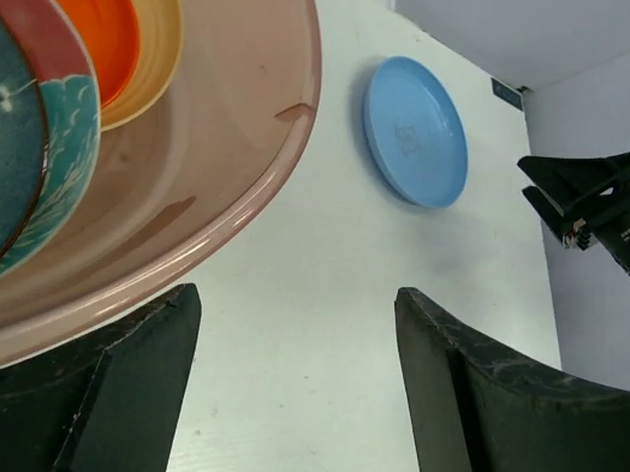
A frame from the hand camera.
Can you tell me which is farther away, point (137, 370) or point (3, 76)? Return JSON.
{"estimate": "point (3, 76)"}
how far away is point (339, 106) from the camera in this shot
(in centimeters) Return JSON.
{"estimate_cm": 54.4}
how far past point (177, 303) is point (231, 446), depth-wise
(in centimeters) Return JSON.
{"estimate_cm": 25.0}
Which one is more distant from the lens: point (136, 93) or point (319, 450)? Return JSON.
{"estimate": "point (319, 450)"}
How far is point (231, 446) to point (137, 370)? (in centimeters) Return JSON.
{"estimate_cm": 31.4}
